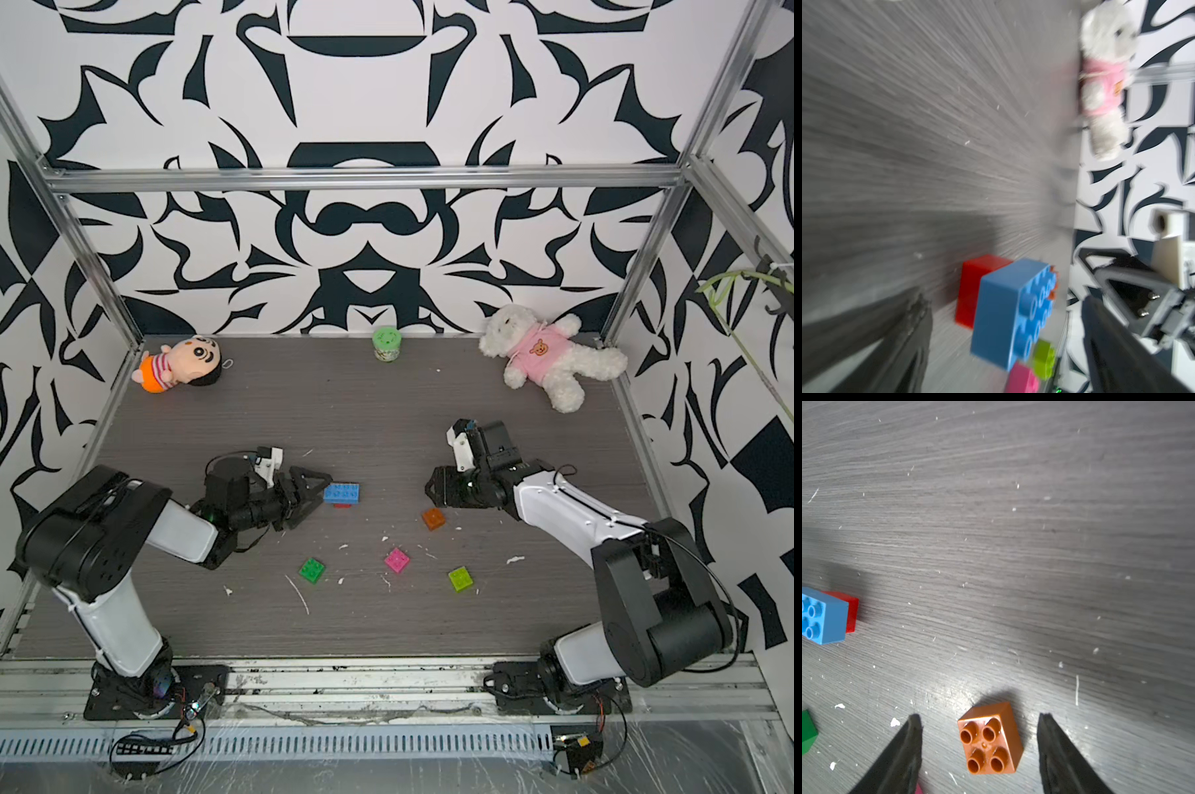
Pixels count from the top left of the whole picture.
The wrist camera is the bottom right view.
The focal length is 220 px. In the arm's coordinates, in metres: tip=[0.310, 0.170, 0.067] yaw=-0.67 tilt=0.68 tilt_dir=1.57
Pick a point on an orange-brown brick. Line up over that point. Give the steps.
Orange-brown brick: at (990, 738)
Where the gripper would land: (1023, 687)
Gap right in the picture ≈ -0.016 m
Gap up in the picture ≈ -0.025 m
Picture right, in the arm's axes = (cos(yaw), sin(yaw)) = (cos(-0.67), sin(-0.67)) = (0.784, -0.621)
Picture up, in the arm's axes = (-sin(yaw), cos(yaw)) = (0.621, 0.784)
Move = gap right × picture right + gap up × picture up = -0.016 × (0.784, -0.621) + (-0.025) × (0.621, 0.784) = (-0.028, -0.010) m
Target = tip + move = (0.310, 0.170) + (-0.028, -0.010) = (0.282, 0.160) m
Distance to move = √((-0.028)² + (-0.010)²) = 0.030 m
Lined up before the move (within 0.02 m)? 0.030 ≥ 0.02, so no
